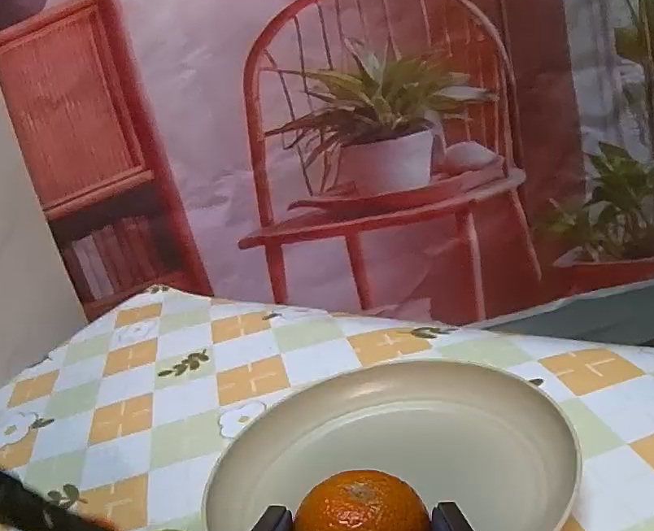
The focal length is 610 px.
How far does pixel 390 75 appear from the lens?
2.834 ft

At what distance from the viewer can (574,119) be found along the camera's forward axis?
92.2 cm

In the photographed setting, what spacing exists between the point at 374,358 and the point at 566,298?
698 millimetres

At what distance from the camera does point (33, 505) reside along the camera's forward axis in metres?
0.23

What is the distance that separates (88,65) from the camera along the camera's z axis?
0.80 meters

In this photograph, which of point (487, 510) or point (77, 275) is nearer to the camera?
point (487, 510)

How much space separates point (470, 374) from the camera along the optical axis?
13.93 inches

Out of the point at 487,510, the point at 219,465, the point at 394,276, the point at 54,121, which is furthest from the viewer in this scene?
the point at 394,276

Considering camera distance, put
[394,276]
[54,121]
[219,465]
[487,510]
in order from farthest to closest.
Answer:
[394,276] > [54,121] > [219,465] > [487,510]

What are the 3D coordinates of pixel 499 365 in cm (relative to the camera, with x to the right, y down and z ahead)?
(11.8, 6.7, 40.4)

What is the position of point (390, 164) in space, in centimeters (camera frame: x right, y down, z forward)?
(9.3, -15.4, 91.0)

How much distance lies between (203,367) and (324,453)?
18.9 centimetres

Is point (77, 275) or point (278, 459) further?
point (77, 275)

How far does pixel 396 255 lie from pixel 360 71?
294 millimetres

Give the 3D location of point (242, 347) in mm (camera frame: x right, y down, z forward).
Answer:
(-72, 69, 513)

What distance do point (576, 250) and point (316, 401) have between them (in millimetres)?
773

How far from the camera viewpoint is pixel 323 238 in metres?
0.94

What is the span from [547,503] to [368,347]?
0.23 m

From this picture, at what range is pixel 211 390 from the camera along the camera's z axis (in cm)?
46.0

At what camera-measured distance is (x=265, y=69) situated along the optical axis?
838 millimetres

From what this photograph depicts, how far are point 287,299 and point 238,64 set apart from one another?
0.37 meters

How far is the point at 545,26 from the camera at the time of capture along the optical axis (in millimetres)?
863

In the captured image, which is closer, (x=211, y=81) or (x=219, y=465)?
(x=219, y=465)
